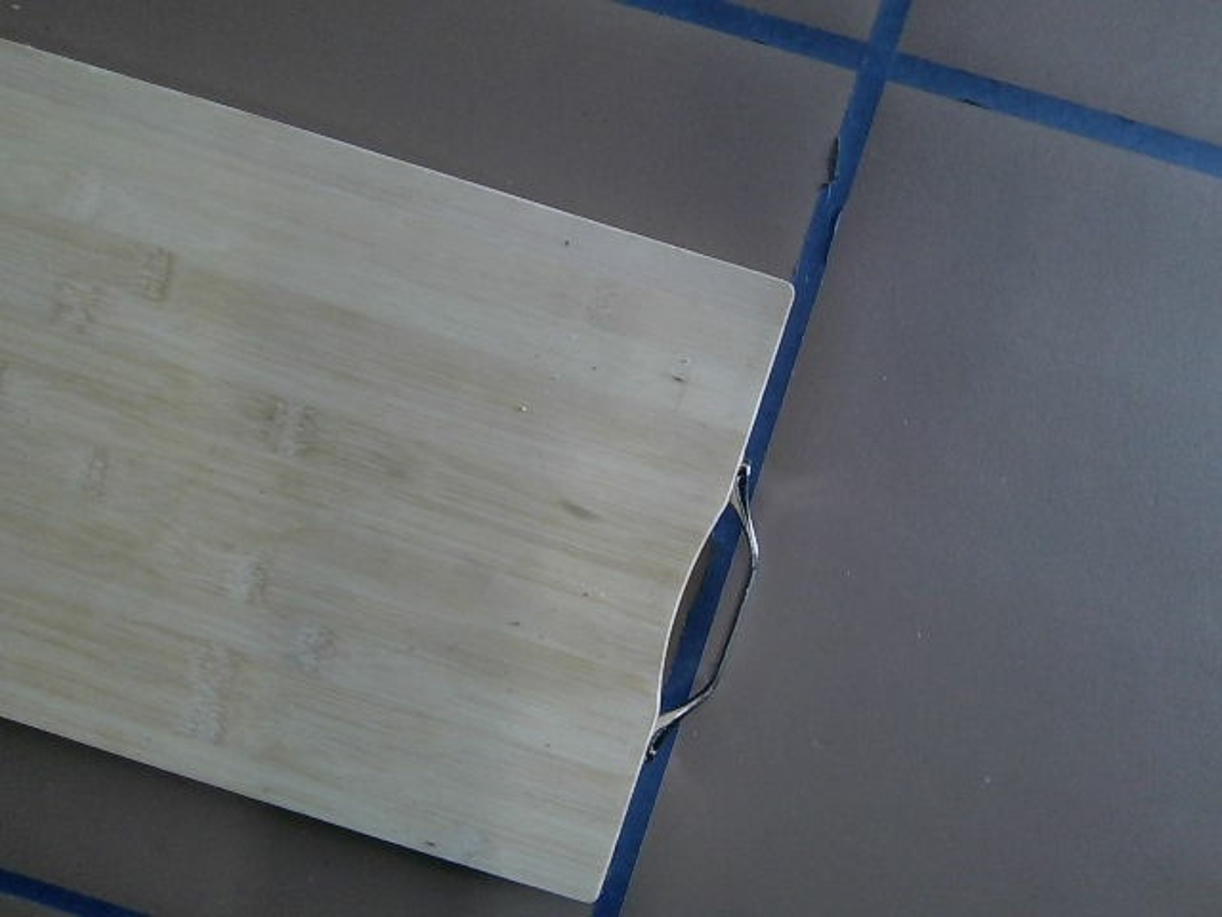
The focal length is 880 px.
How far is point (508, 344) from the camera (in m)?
0.316
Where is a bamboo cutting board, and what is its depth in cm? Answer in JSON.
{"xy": [375, 434], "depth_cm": 32.0}
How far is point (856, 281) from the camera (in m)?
0.321
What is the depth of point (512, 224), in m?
0.314
